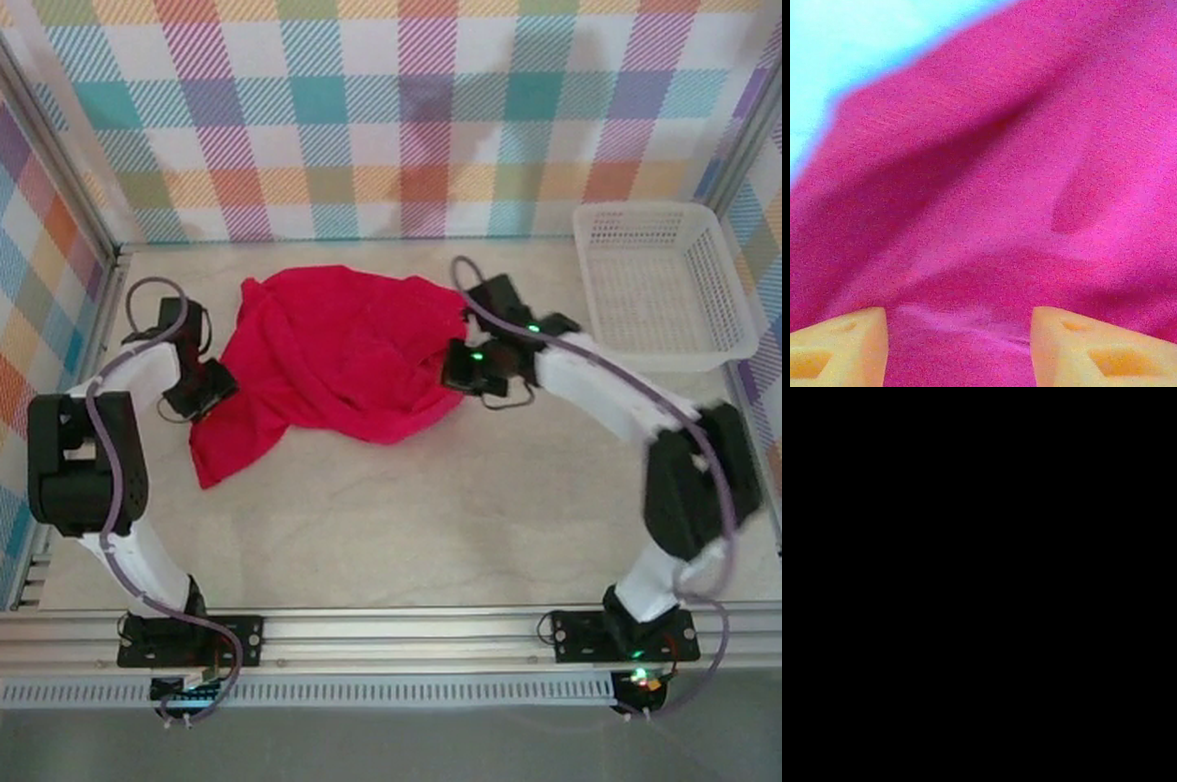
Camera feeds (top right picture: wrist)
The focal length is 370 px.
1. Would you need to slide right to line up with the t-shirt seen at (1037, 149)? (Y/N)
Y
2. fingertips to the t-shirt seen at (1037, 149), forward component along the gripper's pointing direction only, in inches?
1.4 in
